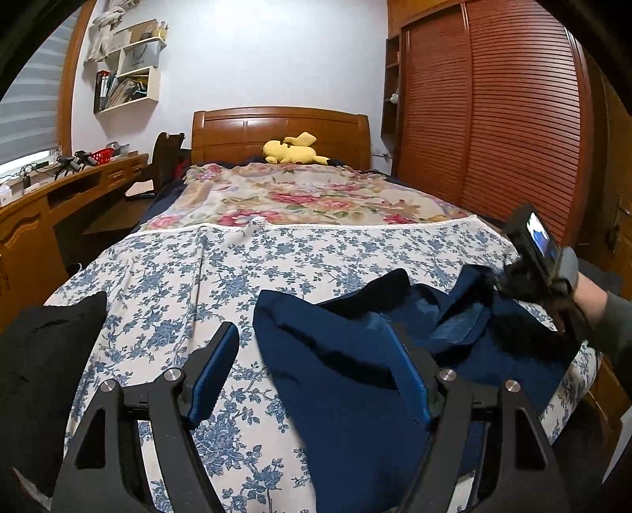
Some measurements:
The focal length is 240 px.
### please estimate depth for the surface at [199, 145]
1.55 meters

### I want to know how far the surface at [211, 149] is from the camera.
1.58 meters

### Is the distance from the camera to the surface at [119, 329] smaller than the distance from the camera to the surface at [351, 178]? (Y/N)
Y

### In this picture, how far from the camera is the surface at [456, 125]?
1.00 meters

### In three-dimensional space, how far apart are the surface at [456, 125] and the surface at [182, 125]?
1.92 meters

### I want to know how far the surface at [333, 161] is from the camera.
1.62 meters

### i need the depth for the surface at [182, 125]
1.52 meters

